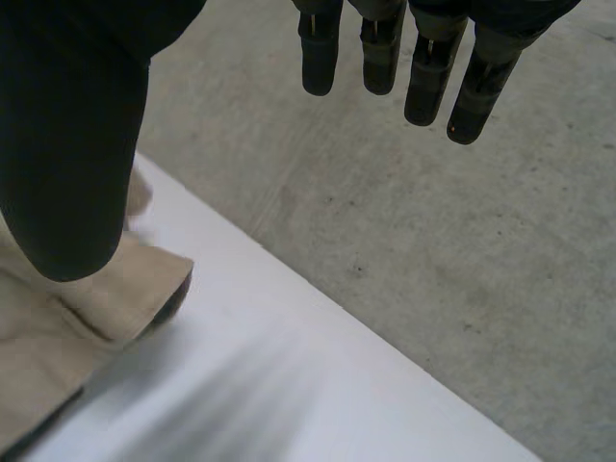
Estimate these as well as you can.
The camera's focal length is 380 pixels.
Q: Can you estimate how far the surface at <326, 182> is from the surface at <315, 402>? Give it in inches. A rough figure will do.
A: roughly 15 in
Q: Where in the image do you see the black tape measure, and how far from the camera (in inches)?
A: I can't see the black tape measure here.
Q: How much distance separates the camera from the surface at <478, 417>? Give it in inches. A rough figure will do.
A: roughly 24 in
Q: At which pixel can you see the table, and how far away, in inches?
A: <289, 385>, 17 in
